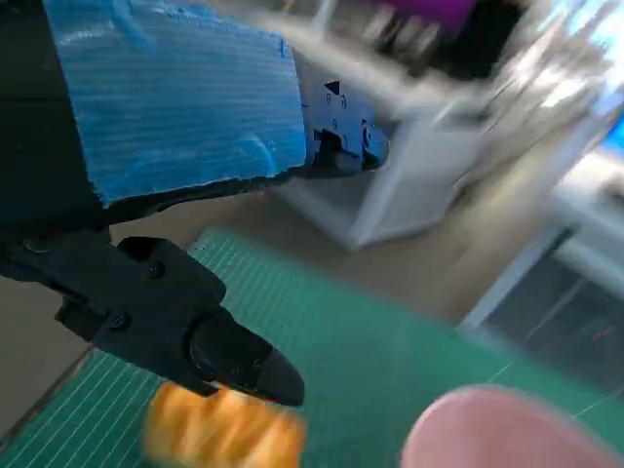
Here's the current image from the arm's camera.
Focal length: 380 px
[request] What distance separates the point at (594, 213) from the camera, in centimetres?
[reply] 82.2
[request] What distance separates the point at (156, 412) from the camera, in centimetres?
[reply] 25.3
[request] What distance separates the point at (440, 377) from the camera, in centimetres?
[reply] 40.4
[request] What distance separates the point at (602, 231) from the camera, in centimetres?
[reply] 81.9
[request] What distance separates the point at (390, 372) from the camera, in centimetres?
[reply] 38.9
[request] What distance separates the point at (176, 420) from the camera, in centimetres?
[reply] 24.5
